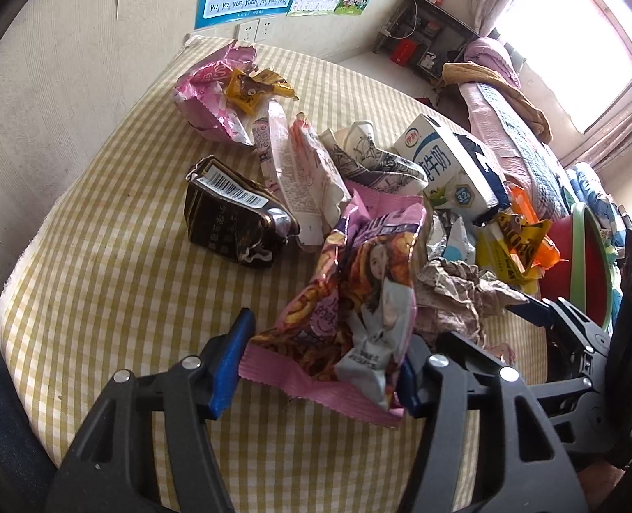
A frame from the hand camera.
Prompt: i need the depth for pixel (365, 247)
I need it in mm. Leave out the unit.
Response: 100

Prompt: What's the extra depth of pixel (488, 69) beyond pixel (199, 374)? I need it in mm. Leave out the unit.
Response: 783

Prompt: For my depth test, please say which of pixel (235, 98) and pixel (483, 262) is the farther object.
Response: pixel (483, 262)

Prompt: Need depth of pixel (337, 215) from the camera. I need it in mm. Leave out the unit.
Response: 129

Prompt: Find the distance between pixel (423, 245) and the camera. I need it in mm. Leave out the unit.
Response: 200

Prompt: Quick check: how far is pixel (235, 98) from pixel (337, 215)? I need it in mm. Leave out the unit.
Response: 137

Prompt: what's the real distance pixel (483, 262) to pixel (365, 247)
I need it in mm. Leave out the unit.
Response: 178

